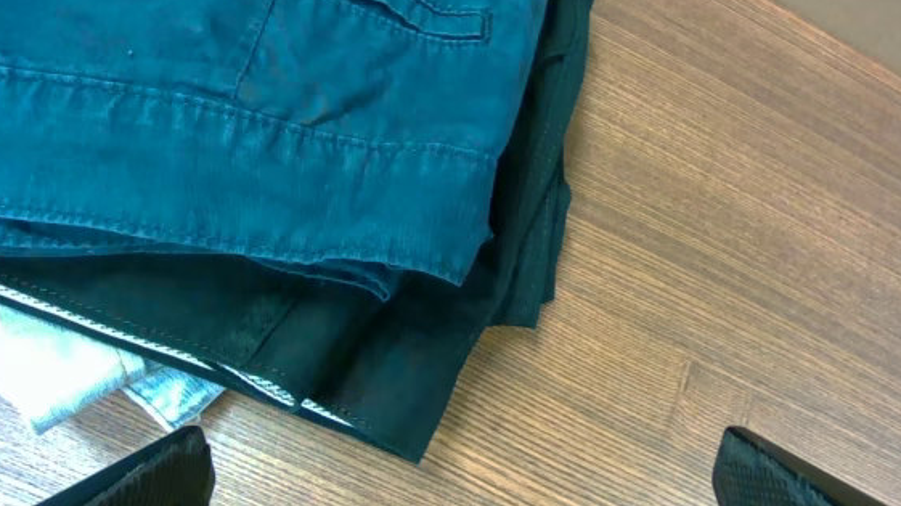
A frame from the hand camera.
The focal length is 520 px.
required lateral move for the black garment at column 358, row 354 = Left.
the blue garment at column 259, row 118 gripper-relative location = 2.3 in left / 1.8 in up / 3.1 in forward.
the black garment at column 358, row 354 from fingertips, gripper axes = 1.4 in left / 1.1 in down / 2.8 in forward.
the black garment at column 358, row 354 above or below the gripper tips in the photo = Above.
